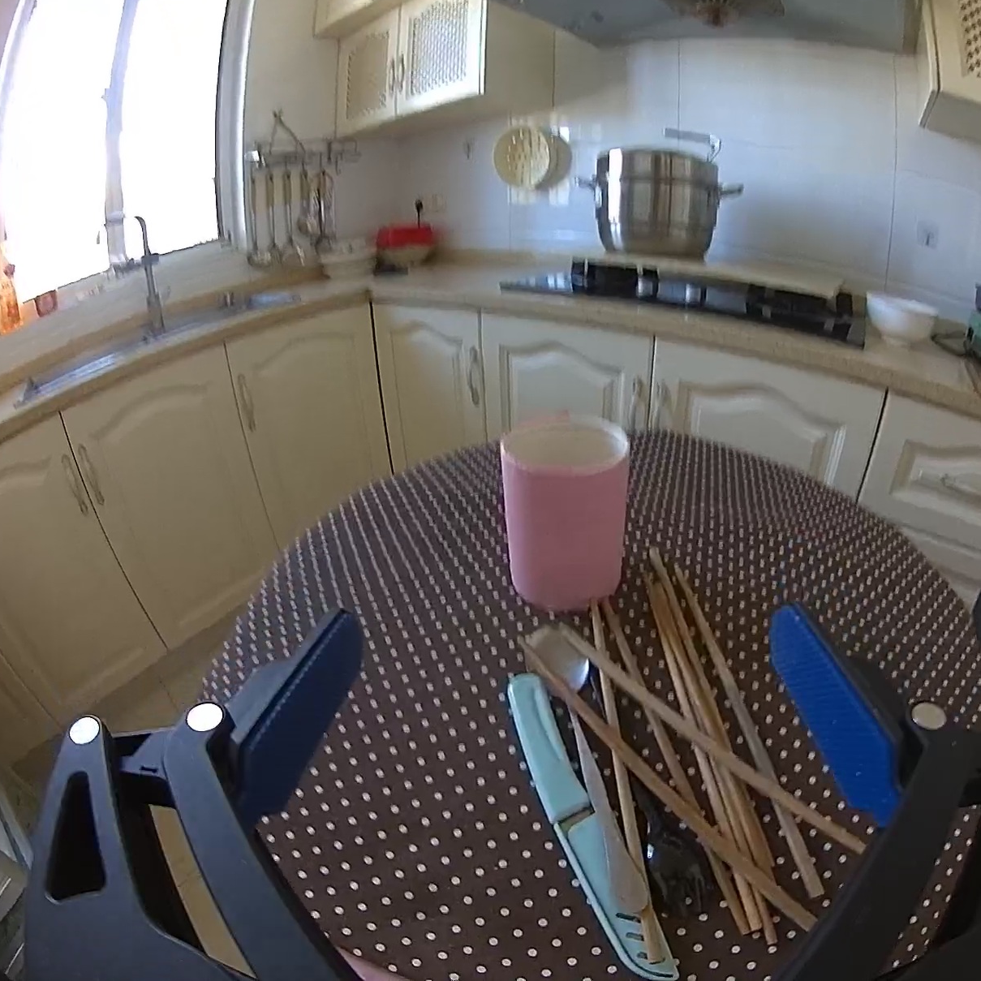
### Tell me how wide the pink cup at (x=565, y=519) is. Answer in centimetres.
8

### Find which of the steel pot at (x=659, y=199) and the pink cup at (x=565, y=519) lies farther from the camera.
steel pot

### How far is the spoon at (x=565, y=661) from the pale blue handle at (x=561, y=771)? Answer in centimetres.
7

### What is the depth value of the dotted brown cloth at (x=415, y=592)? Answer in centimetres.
34

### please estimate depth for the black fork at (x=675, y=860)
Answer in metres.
0.17

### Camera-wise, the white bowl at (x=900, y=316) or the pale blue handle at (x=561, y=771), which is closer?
pale blue handle

